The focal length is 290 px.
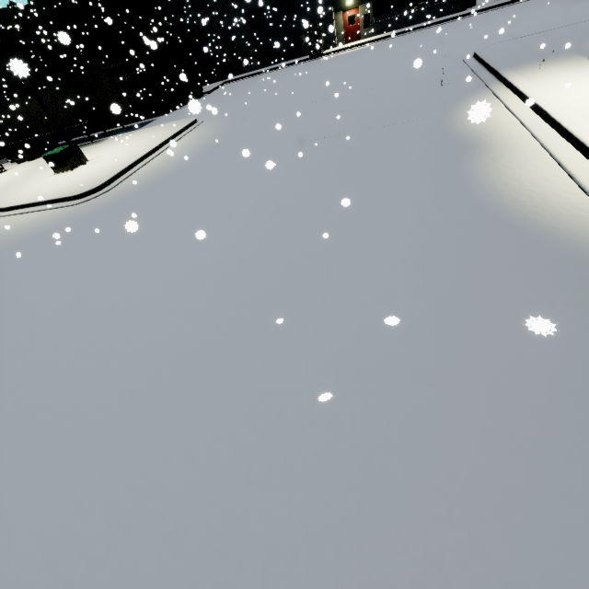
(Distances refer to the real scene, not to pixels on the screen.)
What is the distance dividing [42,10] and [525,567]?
2093 inches

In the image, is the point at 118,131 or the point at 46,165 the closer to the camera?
the point at 46,165

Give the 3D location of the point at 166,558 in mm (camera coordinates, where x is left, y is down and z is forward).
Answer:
(1219, 2504, 2797)

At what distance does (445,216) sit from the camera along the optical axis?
558cm

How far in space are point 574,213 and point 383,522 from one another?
18.0 ft

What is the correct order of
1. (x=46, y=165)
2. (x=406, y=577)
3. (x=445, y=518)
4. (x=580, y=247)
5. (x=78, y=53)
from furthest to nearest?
(x=78, y=53), (x=46, y=165), (x=580, y=247), (x=445, y=518), (x=406, y=577)

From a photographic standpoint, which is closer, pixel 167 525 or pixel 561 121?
pixel 167 525

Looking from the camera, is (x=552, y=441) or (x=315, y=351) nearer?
(x=552, y=441)

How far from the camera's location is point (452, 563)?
2334 millimetres

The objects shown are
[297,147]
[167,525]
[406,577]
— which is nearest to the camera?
[406,577]

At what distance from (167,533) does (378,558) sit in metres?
2.04

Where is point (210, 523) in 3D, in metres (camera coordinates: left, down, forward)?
(0.83, 2.26, 2.91)

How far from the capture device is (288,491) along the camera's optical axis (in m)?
2.94

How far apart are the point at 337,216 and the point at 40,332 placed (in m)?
6.67

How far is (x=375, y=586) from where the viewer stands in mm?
2344

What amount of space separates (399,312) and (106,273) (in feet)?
22.5

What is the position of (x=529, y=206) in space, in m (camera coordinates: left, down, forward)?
(-4.15, -1.55, 5.20)

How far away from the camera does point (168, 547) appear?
2855 mm

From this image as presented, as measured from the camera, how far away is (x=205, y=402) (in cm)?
392

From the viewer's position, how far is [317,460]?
3086mm

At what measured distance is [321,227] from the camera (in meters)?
6.35

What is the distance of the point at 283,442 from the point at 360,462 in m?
0.85

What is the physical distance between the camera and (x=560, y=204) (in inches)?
199
